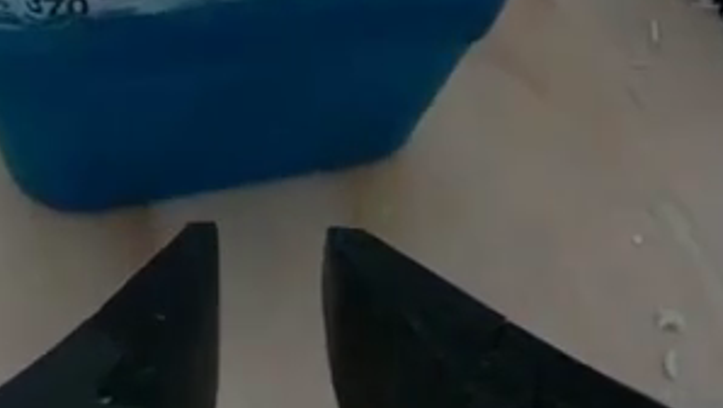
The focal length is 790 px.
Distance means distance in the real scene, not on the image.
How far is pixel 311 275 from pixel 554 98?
0.342ft

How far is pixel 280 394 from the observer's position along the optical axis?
7.07 inches

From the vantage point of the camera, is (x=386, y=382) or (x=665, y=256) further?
(x=665, y=256)

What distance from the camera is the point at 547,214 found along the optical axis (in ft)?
0.747

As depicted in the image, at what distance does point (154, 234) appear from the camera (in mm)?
195

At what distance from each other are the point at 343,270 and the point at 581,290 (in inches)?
5.28

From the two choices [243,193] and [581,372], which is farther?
[243,193]

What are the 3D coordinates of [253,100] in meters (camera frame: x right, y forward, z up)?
(-0.024, 0.175, 0.023)

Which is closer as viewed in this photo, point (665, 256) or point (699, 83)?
point (665, 256)

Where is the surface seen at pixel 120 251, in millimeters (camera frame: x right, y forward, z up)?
(-60, 190, -12)

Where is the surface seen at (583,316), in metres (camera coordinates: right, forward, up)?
(0.053, 0.210, -0.027)

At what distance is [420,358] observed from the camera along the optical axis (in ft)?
0.244

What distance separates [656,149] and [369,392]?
0.188m

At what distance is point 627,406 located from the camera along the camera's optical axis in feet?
0.218

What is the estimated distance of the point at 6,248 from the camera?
0.183 meters

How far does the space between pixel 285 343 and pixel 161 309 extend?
0.113m

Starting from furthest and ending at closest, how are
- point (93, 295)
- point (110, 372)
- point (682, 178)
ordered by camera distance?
point (682, 178) → point (93, 295) → point (110, 372)

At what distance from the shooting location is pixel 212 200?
20.5 cm

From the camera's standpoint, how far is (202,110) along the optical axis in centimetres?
17.1

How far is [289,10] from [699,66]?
0.176 metres

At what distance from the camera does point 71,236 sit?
0.190 metres

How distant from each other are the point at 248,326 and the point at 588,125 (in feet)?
0.411

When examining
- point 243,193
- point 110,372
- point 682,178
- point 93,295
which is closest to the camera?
point 110,372
